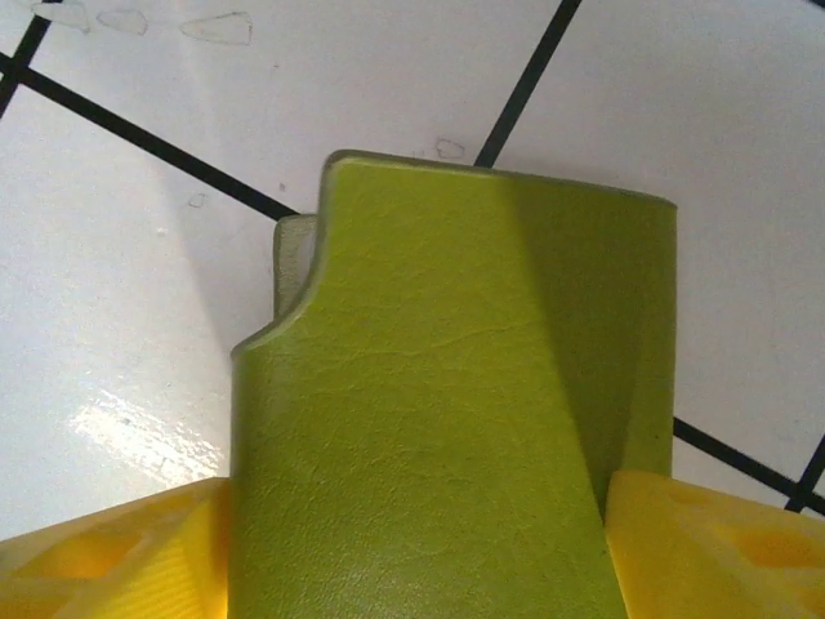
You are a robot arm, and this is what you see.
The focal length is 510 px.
How far must I translate sideways so my jaws align with the olive-green card holder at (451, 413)? I need it in centimetres. Number only. Positive means right.
0.5
Report the depth value at the olive-green card holder. I need it in centimetres. Number only.
8.9
For the olive-green card holder, give the up-or-down offset from the gripper's boresight in the wrist image. I need it in centimetres. Number only. Positive means up.
1.7
